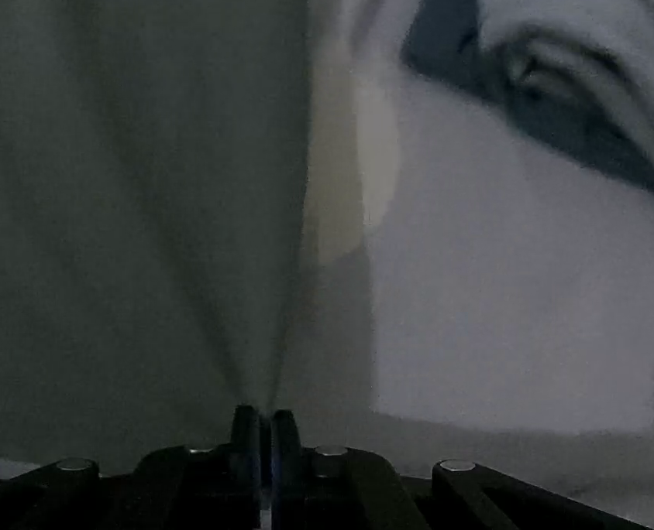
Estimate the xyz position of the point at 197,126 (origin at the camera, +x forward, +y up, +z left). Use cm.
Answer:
(17.6, 4.3, 4.0)

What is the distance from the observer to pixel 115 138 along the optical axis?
0.167 m

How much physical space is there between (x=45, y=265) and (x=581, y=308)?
216 millimetres

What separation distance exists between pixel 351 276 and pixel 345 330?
21 millimetres

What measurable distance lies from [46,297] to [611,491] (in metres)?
0.250

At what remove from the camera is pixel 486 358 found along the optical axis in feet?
0.766

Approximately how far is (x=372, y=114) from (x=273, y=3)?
65 millimetres

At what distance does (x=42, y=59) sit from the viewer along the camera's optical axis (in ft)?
0.535

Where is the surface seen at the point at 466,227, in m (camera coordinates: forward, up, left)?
(0.238, 0.015, -0.058)

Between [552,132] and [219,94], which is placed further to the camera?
[552,132]

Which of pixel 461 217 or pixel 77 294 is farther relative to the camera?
pixel 461 217

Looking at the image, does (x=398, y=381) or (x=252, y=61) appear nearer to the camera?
(x=252, y=61)

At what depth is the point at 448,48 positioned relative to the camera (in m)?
0.237

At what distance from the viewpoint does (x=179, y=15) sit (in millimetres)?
177

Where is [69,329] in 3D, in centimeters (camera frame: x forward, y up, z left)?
(16.2, -1.9, 7.6)

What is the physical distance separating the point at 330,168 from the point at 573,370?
13.7 centimetres

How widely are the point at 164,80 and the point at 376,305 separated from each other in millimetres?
115

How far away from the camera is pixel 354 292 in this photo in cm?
22.5

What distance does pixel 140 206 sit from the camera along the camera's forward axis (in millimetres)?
168

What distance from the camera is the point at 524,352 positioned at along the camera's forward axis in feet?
0.778

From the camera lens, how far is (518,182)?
0.244m
